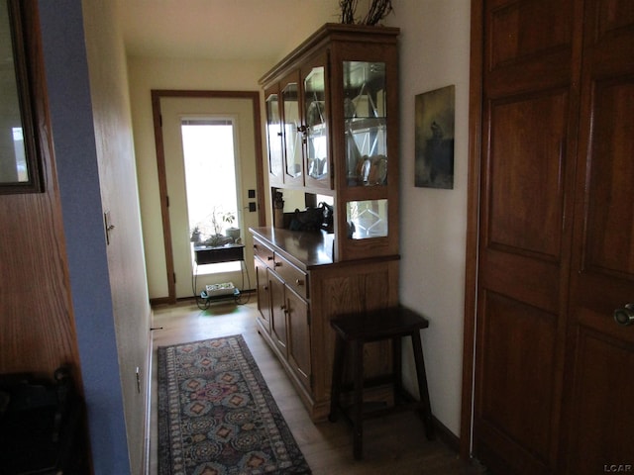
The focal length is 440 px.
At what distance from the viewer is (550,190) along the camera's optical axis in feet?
5.02

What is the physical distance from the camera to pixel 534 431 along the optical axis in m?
1.70

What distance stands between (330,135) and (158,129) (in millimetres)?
2716

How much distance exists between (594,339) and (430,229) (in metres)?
0.93

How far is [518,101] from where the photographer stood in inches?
64.3

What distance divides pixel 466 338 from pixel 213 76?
12.2 feet

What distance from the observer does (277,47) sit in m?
4.25

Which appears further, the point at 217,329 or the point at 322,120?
the point at 217,329

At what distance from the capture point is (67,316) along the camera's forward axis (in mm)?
1445

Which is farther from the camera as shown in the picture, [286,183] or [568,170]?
[286,183]

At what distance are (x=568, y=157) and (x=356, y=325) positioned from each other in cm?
121

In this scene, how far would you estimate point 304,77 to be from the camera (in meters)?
2.57

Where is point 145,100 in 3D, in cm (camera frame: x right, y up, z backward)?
(-168, 134, -431)

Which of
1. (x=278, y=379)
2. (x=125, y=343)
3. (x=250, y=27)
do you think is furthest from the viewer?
(x=250, y=27)

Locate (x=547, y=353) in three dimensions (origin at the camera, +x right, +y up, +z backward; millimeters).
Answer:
(839, -424, -1608)

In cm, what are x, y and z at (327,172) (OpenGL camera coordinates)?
(6, 35, -236)

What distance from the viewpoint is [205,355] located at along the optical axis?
131 inches

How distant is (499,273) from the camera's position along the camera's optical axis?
1.79m

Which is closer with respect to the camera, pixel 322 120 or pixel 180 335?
pixel 322 120

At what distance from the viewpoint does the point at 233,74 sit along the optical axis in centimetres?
458

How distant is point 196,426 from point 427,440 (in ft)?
4.05

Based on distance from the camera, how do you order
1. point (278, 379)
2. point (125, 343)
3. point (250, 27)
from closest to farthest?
point (125, 343), point (278, 379), point (250, 27)

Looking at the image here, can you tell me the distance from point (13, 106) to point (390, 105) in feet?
5.40
